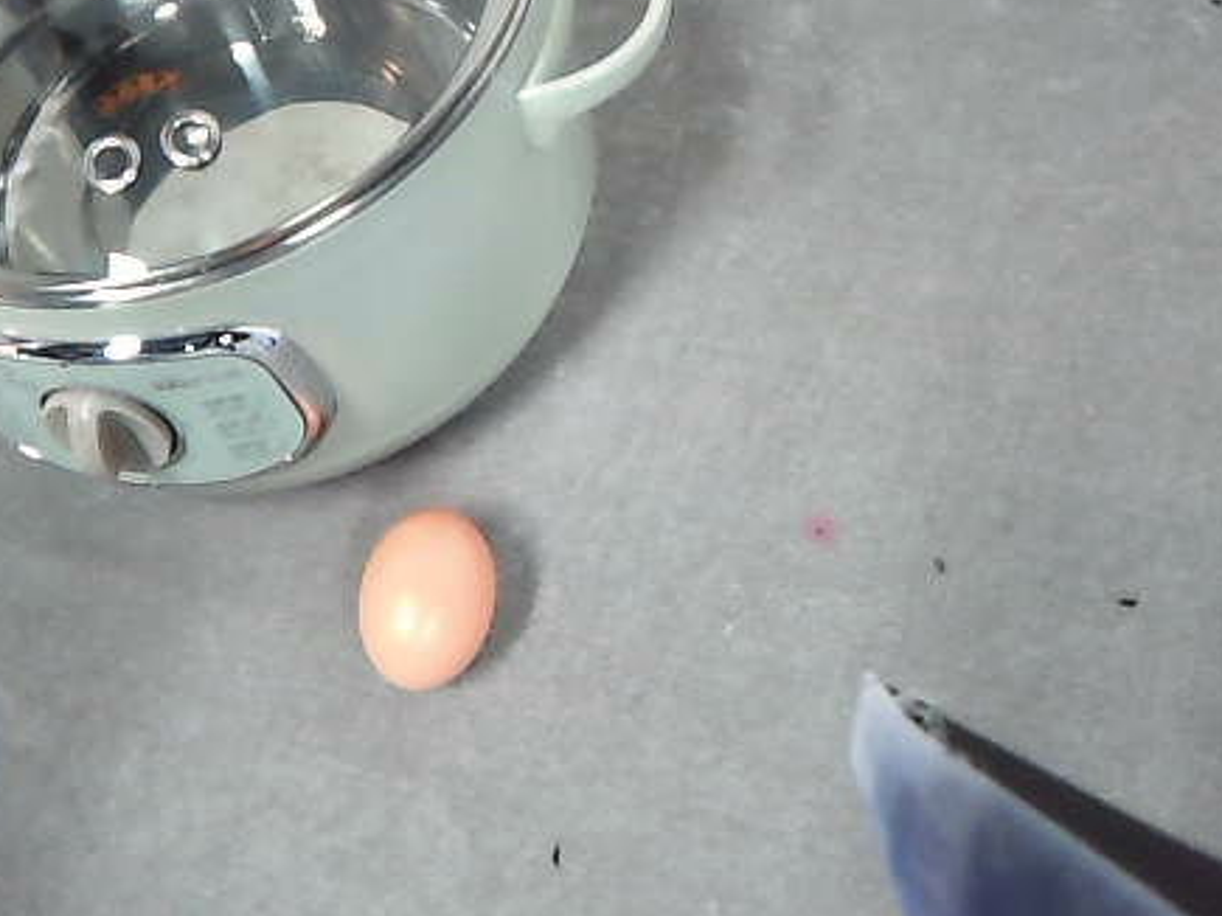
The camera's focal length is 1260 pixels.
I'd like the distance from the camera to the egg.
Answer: 38.3 cm
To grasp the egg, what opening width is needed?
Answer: 4.4 cm
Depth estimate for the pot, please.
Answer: 37.6 cm
